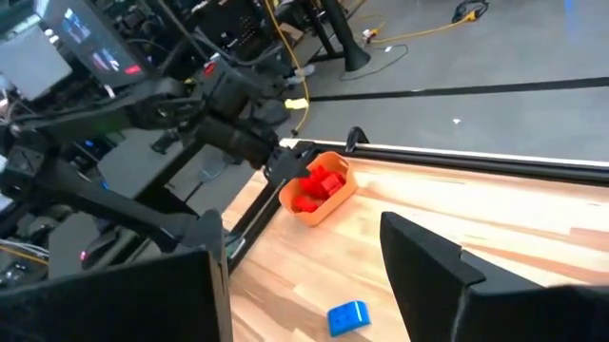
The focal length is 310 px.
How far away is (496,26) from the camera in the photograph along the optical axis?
2340 mm

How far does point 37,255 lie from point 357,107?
9.364 ft

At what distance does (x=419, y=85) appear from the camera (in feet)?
7.592

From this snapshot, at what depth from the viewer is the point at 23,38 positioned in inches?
96.53

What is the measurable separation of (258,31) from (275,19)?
0.733 ft

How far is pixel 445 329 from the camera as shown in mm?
70

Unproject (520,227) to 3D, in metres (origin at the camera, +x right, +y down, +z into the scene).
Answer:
(0.294, 0.078, 0.426)

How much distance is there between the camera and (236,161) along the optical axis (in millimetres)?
2883

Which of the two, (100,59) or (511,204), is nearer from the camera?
(511,204)

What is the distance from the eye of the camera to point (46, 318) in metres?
0.045

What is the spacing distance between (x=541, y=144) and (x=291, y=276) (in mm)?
1507

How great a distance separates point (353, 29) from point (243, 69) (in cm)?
365.7

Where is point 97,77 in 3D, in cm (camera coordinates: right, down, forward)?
(-77.6, -34.5, 111.4)

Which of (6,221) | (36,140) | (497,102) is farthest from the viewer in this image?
(6,221)

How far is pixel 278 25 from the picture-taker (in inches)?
100.26

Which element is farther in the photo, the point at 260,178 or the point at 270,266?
the point at 260,178

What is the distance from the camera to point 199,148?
98.0cm

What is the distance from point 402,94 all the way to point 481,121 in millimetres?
704

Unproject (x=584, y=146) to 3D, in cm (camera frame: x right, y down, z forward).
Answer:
(123.5, -11.3, 137.3)

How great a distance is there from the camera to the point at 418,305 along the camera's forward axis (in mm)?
81

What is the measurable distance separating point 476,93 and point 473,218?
1.777m

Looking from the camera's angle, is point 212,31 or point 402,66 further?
point 402,66

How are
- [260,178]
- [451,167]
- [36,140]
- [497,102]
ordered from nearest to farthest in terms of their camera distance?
[36,140], [451,167], [260,178], [497,102]
